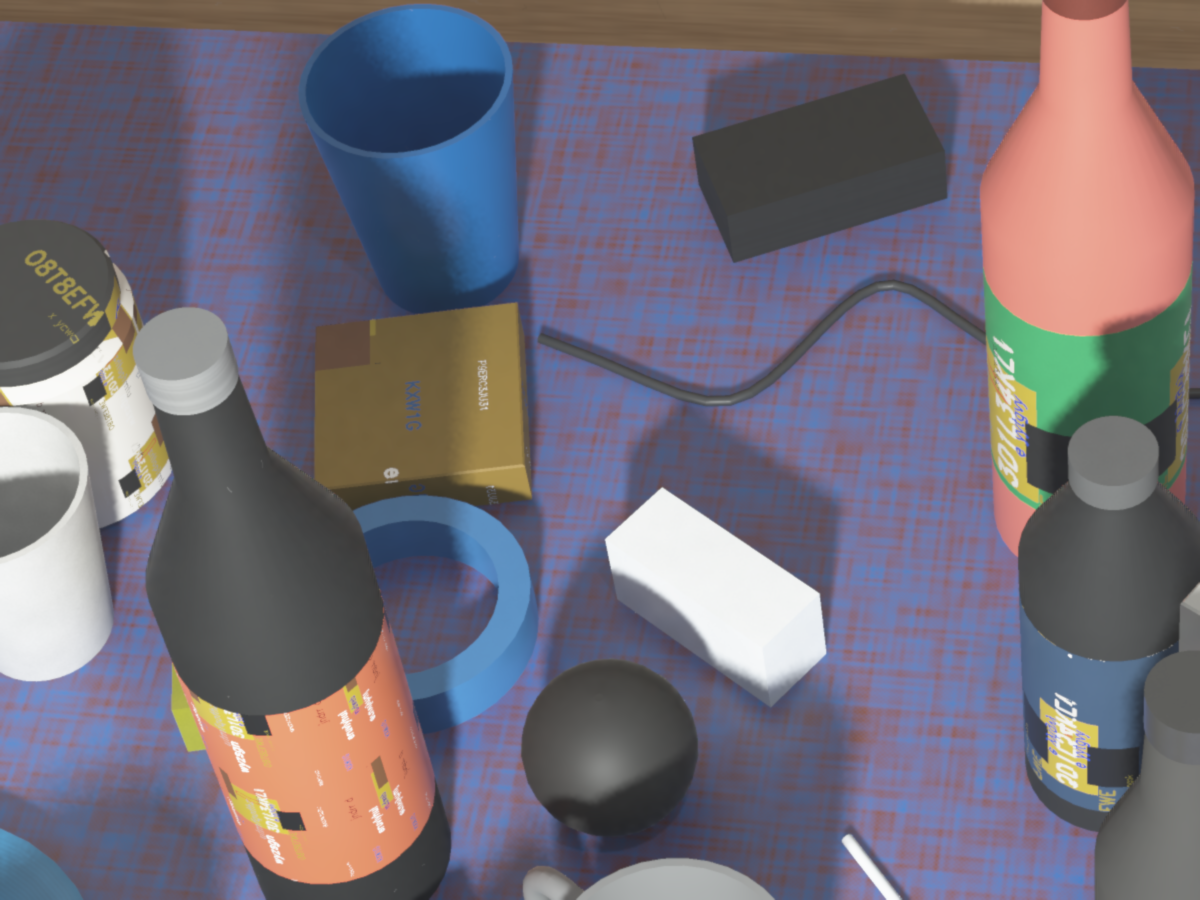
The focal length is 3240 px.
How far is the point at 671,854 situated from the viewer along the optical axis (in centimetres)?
122.4

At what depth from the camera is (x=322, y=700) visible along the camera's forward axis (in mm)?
1103

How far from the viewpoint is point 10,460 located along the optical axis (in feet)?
4.26

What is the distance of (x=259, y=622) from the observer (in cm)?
106.9

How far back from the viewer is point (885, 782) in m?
1.23

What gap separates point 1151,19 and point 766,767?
0.47 meters

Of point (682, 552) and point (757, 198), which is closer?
point (682, 552)

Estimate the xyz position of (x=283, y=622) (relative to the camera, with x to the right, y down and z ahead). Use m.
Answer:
(-0.105, 0.057, 1.071)

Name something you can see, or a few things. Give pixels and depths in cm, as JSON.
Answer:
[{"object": "box", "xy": [424, 407], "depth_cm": 134.7}]

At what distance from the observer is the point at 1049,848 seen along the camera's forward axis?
1206 millimetres

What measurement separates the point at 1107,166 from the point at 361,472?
14.25 inches

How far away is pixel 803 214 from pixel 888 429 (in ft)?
0.37

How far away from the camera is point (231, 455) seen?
1.03 metres

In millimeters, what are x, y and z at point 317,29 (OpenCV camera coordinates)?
(-143, -212, 1634)

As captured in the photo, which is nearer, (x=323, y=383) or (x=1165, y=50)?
(x=323, y=383)

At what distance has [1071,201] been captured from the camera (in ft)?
3.69

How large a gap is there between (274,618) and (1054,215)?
0.31 meters

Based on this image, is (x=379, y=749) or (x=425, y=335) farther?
(x=425, y=335)
